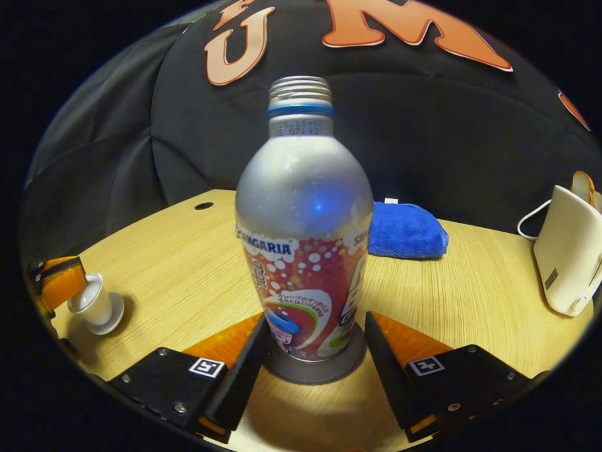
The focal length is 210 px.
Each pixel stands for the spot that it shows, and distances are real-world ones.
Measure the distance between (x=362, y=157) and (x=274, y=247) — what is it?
389 mm

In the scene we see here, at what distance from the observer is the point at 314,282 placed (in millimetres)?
85

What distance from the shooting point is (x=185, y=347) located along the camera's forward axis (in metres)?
0.154

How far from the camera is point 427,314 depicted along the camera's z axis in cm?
17.1

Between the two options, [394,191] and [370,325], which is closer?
[370,325]

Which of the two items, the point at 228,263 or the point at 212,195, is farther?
the point at 212,195

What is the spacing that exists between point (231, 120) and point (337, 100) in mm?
320

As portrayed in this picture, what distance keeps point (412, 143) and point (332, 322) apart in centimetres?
39.7

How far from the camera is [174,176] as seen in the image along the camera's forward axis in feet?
2.290

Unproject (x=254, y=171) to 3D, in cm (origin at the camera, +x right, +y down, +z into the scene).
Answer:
(-1.9, -2.5, 7.8)

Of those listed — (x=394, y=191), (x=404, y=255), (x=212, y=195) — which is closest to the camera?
(x=404, y=255)

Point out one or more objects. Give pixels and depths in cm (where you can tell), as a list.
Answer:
- water bottle (303, 232)
- coaster (316, 370): 12.7 cm

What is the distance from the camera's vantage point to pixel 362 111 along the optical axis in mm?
336

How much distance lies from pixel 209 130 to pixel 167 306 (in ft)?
1.909

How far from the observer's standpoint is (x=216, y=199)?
58.9cm

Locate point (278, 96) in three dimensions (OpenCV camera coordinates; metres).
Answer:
(-0.011, -0.066, 0.073)

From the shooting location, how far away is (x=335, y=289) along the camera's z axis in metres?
0.090

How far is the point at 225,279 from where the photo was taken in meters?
0.263
